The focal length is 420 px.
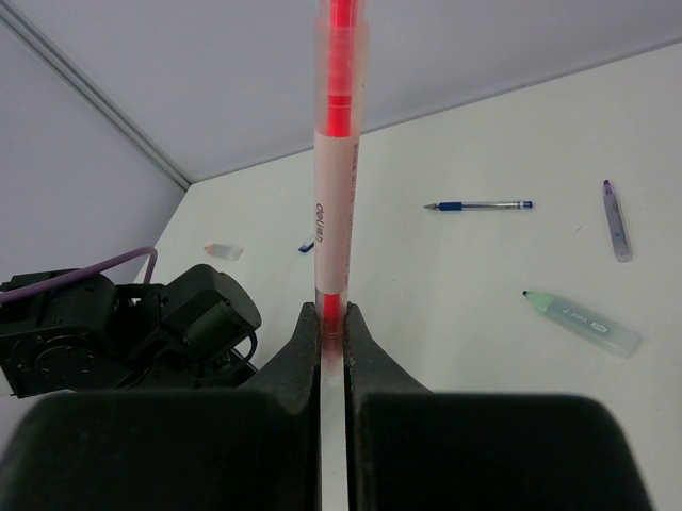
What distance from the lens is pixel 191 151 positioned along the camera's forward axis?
3.137ft

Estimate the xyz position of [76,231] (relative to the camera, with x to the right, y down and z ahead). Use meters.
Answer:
(-0.529, -0.051, 0.831)

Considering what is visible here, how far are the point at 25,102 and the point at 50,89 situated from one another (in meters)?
0.060

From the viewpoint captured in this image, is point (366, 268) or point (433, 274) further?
point (366, 268)

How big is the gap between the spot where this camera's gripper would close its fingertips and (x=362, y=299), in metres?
0.379

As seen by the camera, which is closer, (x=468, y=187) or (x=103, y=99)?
(x=468, y=187)

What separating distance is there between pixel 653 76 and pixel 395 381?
615 mm

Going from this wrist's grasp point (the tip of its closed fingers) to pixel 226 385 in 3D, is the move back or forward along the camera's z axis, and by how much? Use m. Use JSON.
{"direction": "forward", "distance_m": 0.223}

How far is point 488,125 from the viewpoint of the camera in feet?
1.979

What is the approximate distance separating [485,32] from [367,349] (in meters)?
0.633

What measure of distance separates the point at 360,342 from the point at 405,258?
1.411 ft

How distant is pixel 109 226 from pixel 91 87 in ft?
0.950

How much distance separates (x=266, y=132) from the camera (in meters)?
0.853

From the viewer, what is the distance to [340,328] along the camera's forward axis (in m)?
0.130

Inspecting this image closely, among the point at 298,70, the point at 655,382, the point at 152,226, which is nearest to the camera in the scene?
the point at 655,382

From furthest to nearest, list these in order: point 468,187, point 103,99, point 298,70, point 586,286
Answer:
1. point 103,99
2. point 298,70
3. point 468,187
4. point 586,286

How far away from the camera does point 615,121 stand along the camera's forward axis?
1.614ft

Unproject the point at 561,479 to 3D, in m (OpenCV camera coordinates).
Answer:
(0.017, 0.017, 0.031)

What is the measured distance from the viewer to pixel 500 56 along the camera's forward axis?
0.615 m

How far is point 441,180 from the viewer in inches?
22.88

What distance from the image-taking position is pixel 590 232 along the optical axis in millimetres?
424

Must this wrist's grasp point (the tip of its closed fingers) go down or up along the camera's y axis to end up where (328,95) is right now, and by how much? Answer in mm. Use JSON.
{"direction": "up", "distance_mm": 53}

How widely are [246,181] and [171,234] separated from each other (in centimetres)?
20.7

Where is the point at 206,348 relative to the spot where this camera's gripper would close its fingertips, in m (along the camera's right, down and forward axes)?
(-0.099, 0.049, 0.166)

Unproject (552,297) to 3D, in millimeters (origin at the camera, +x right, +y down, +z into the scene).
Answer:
(202, 39, 392)

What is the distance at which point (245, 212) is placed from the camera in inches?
31.58
